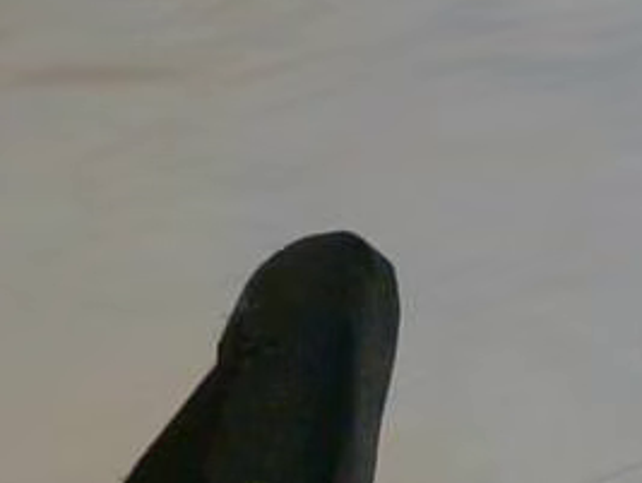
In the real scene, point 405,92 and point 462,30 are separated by 7.0 centimeters, point to point.
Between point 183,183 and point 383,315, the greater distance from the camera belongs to point 183,183.
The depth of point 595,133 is 45.2 centimeters.
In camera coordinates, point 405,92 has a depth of 51.3 centimeters.
